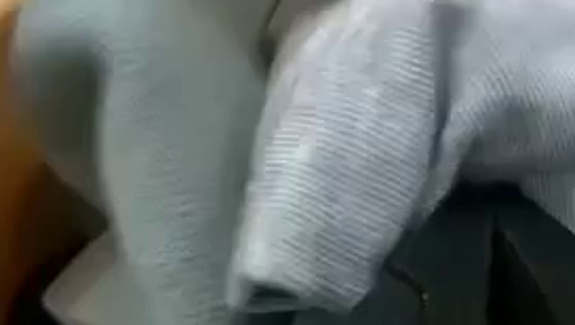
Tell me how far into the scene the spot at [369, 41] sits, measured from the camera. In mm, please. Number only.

77

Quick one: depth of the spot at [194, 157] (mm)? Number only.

84

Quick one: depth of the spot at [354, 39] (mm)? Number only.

77

